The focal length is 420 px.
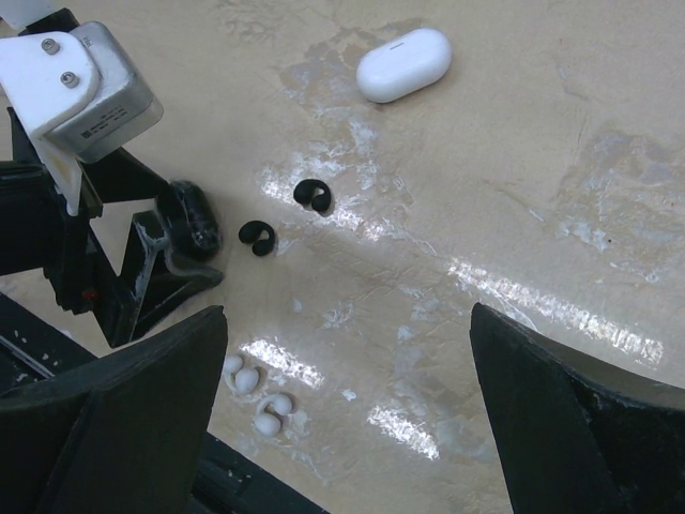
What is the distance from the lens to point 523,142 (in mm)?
273

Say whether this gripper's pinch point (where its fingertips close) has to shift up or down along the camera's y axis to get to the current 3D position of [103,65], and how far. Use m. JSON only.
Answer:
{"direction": "up", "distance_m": 0.094}

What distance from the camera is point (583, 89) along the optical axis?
0.27m

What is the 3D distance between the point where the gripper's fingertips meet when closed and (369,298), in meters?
0.13

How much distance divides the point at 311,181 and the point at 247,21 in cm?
16.4

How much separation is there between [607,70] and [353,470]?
30.3 centimetres

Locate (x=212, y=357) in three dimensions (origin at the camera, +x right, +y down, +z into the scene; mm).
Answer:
(-44, 30, 132)

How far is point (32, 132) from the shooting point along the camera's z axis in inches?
6.07

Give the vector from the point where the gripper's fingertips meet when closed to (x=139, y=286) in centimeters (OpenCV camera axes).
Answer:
(-10.7, -0.6, 6.5)

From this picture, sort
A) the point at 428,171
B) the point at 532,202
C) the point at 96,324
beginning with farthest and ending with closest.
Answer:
the point at 96,324 > the point at 428,171 > the point at 532,202

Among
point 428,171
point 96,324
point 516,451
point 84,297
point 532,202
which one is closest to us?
point 516,451

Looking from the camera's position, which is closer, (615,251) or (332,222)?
(615,251)

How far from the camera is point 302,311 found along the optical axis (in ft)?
0.96

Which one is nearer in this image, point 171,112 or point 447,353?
point 447,353

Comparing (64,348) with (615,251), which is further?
(64,348)

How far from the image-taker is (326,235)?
0.30 m

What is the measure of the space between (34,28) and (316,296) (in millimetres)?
199

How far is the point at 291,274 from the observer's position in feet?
0.98

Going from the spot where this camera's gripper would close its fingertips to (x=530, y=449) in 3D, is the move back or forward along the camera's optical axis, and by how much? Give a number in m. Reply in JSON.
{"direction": "back", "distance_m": 0.050}

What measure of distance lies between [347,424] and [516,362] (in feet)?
0.61

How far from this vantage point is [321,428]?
0.27 meters

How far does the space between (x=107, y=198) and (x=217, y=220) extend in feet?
0.25

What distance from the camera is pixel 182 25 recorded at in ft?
1.21

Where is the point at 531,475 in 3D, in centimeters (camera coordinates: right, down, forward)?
(4.3, 5.0, 9.9)

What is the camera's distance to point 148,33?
0.38 meters

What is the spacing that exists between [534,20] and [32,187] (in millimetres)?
320

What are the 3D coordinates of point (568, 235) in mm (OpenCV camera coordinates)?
(134, -17, 257)
